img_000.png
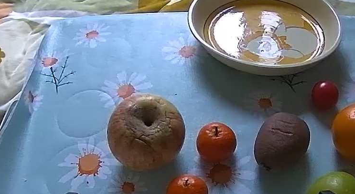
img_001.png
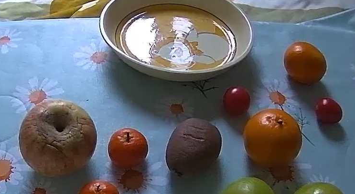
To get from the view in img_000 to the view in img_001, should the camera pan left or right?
Right.
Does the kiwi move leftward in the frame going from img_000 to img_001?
Yes.
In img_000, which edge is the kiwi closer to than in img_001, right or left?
Right.
